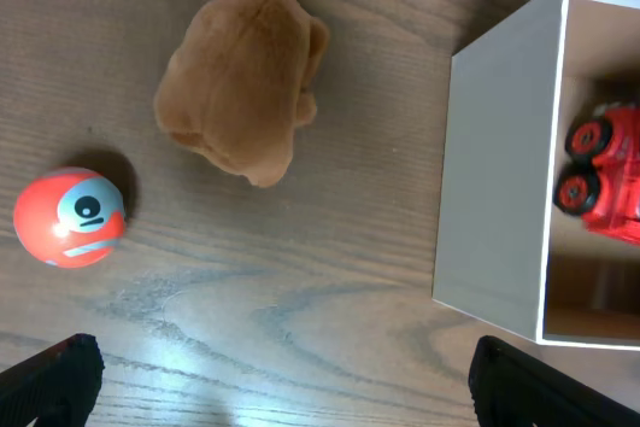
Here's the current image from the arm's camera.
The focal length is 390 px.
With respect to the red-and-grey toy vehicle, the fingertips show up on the left side of the frame.
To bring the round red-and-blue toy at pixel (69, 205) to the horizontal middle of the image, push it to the right.
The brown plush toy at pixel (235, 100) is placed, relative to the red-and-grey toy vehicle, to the left in this shot.
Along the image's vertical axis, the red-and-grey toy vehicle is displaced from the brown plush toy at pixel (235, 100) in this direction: down.
